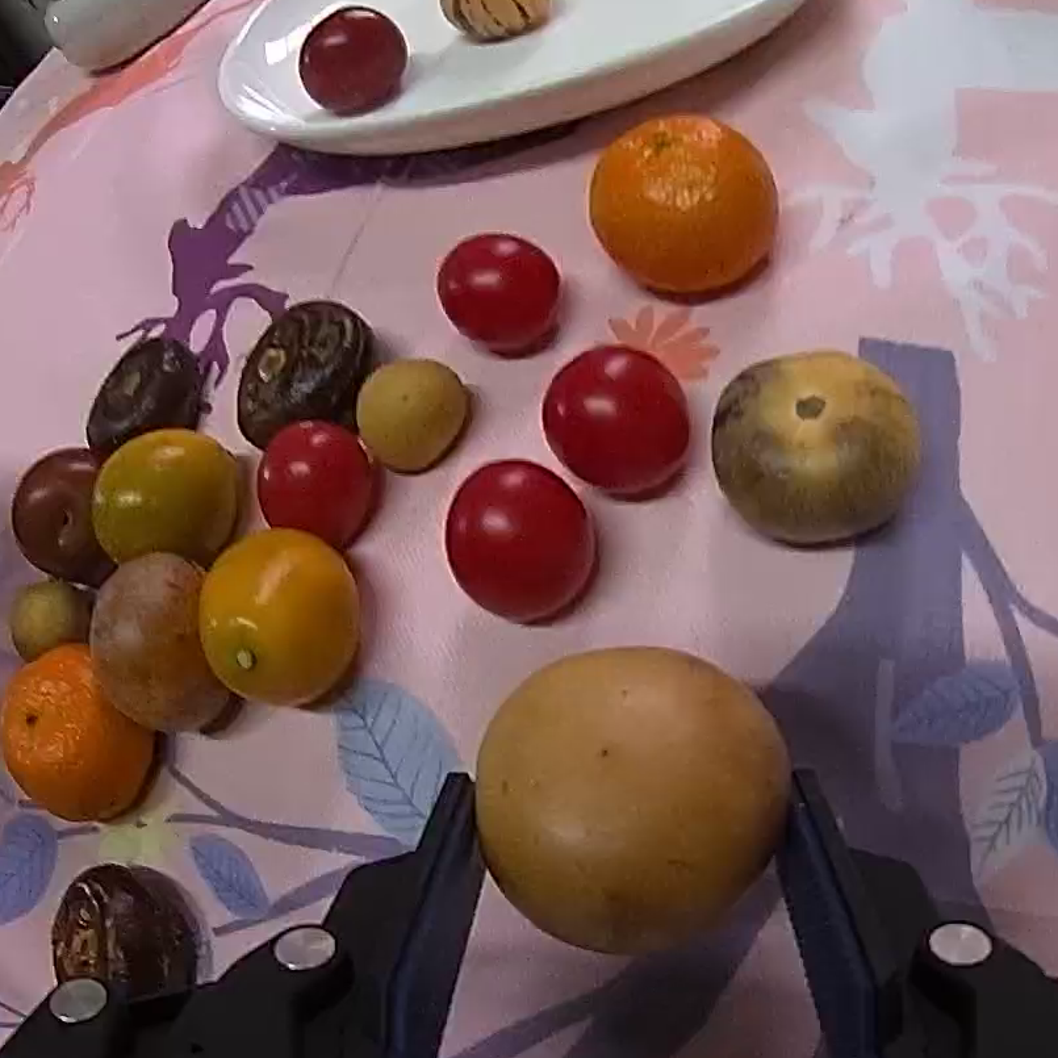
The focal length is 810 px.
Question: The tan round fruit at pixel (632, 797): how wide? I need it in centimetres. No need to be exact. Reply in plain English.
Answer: About 4 cm.

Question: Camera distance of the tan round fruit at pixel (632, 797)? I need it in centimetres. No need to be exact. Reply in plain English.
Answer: Close to 9 cm.

